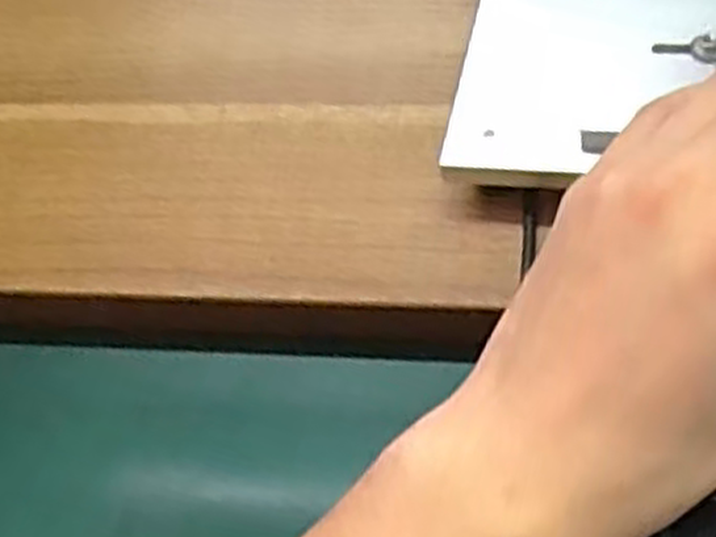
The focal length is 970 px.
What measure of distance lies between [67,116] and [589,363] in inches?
11.12

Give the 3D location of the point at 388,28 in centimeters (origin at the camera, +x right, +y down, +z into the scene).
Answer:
(1.4, -10.6, 42.2)

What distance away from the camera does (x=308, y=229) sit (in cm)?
36.7

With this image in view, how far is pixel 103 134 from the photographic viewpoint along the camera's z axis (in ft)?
1.373

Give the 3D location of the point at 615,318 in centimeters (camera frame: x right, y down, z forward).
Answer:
(6.2, 1.2, 22.9)

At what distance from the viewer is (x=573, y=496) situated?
23.1 cm

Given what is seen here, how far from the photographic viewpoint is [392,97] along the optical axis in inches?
15.62

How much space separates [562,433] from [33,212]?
0.807 ft

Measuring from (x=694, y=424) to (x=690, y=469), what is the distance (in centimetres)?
1.3

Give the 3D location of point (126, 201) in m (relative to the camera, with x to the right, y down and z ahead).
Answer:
(-0.087, -0.027, 0.391)

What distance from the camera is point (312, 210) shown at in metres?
0.372

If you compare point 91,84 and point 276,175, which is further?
point 91,84

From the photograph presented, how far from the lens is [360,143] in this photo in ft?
1.259

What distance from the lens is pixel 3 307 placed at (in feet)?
1.301

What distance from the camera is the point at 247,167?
1.274 feet

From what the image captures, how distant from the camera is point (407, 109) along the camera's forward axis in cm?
39.0

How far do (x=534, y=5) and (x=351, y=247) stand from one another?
0.387 ft

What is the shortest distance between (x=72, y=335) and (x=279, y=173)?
0.327 ft
